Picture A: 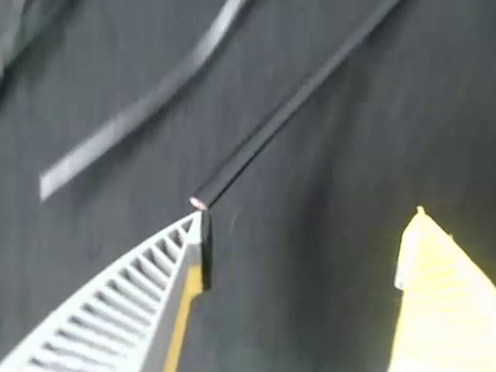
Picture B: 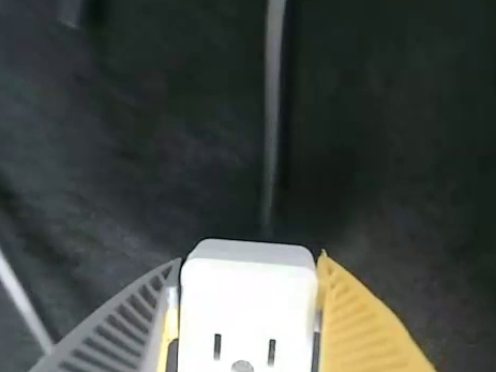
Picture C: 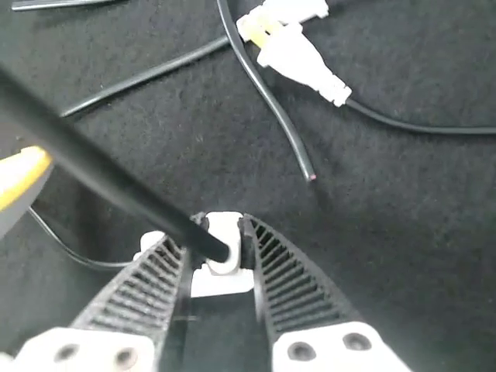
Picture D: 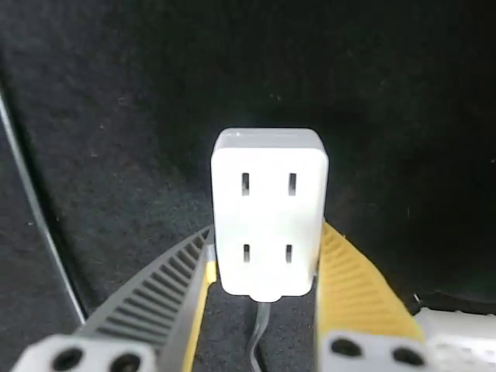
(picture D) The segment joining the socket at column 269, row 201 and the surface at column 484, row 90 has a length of eight centimetres.
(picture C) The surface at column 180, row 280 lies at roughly ten centimetres from the camera.
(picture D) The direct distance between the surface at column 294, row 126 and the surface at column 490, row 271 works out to eleven centimetres.
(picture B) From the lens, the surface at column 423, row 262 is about thirteen centimetres away.
